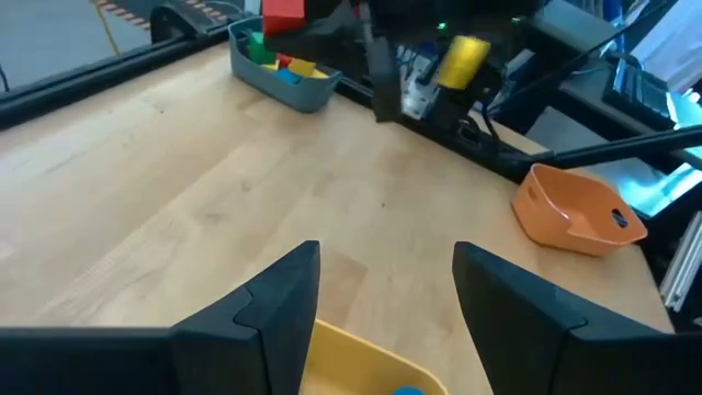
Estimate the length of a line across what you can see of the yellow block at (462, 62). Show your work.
True size ~ 4.7 cm
Opposite edges: (446, 54), (478, 71)
Size in the image = sqrt((478 - 446)**2 + (71 - 54)**2) = 36 px
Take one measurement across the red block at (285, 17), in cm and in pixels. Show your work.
True size ~ 3.2 cm
Opposite edges: (262, 17), (304, 17)
Size in the image = 304 - 262 = 42 px
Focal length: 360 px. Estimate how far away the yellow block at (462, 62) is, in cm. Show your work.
Distance = focal length * true size / size in the image = 360 * 4.7 / 36 = 47.0 cm
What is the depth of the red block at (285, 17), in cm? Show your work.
Distance = focal length * true size / size in the image = 360 * 3.2 / 42 = 27.4 cm
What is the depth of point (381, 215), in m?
0.398
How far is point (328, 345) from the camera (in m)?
0.233
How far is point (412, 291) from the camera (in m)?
0.340
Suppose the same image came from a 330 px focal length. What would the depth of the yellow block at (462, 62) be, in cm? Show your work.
Distance = focal length * true size / size in the image = 330 * 4.7 / 36 = 43.1 cm
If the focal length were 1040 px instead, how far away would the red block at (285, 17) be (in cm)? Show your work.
Distance = focal length * true size / size in the image = 1040 * 3.2 / 42 = 79.2 cm
